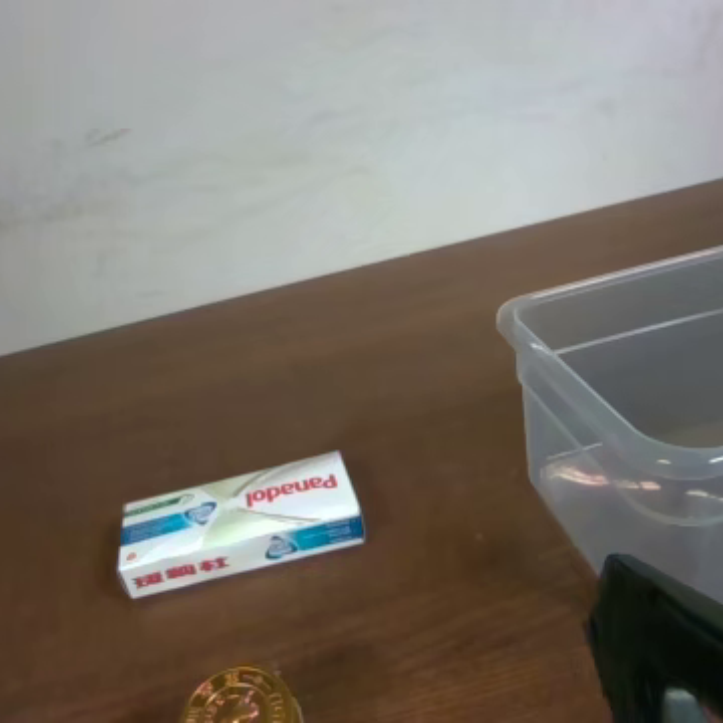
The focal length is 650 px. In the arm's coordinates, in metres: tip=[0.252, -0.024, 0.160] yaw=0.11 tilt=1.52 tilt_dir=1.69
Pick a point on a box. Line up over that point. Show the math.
Box: pixel (266, 519)
Spot straight below the gripper: below the image
Error right in the image: about -0.037 m
Error up in the image: about 0.180 m
Image right, in the arm's axes = (cos(yaw), sin(yaw)) = (cos(0.11), sin(0.11)) = (0.994, 0.110)
Image up, in the arm's axes = (-sin(yaw), cos(yaw)) = (-0.110, 0.994)
Move = error right * image right + error up * image up = -0.037 * (0.994, 0.110) + 0.180 * (-0.110, 0.994) = (-0.057, 0.175) m
New position = tip + move = (0.252, -0.024) + (-0.057, 0.175) = (0.195, 0.151) m
Distance to move = sqrt((-0.057)^2 + 0.175^2) = 0.184 m
Lined up already (within 0.02 m)? 0.184 >= 0.02, so no
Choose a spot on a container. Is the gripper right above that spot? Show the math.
Container: pixel (719, 364)
Spot straight below the gripper: below the image
Error right in the image: about 0.203 m
Error up in the image: about 0.224 m
Image right, in the arm's axes = (cos(yaw), sin(yaw)) = (cos(0.11), sin(0.11)) = (0.994, 0.110)
Image up, in the arm's axes = (-sin(yaw), cos(yaw)) = (-0.110, 0.994)
Move = error right * image right + error up * image up = 0.203 * (0.994, 0.110) + 0.224 * (-0.110, 0.994) = (0.177, 0.245) m
New position = tip + move = (0.252, -0.024) + (0.177, 0.245) = (0.429, 0.221) m
Distance to move = sqrt(0.177^2 + 0.245^2) = 0.302 m
Lined up (within 0.02 m)? 0.302 >= 0.02, so no
